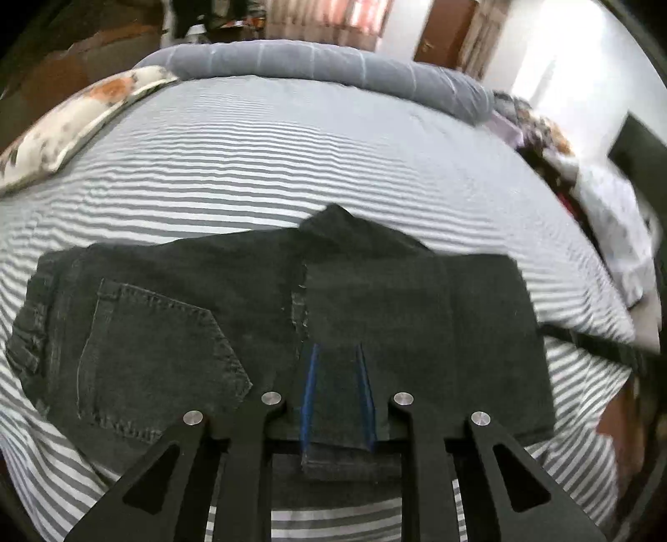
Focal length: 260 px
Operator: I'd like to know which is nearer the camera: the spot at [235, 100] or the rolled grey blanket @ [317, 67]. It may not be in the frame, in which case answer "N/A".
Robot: spot at [235, 100]
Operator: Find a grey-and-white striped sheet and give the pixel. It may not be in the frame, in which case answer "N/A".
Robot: [292, 167]
